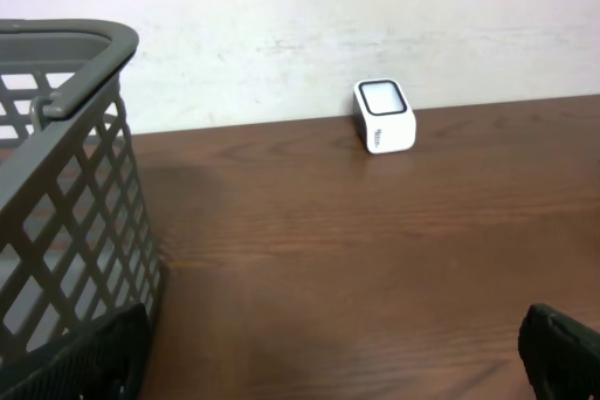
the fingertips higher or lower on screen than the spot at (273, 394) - higher
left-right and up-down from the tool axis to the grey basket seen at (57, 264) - left: 15.1 cm and down: 5.6 cm
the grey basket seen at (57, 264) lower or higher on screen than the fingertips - higher
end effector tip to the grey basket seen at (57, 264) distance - 18.8 cm
